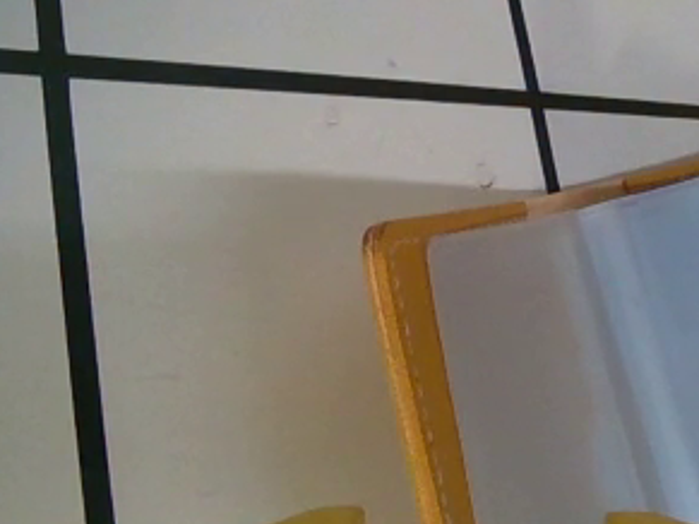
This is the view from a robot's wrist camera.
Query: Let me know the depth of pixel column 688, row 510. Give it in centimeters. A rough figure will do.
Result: approx. 18 centimeters
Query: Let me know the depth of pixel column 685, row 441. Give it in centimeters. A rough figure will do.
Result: approx. 19 centimeters
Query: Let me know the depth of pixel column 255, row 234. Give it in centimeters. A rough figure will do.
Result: approx. 16 centimeters
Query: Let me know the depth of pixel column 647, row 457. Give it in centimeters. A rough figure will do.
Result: approx. 18 centimeters
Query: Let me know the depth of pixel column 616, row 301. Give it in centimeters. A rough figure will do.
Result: approx. 19 centimeters
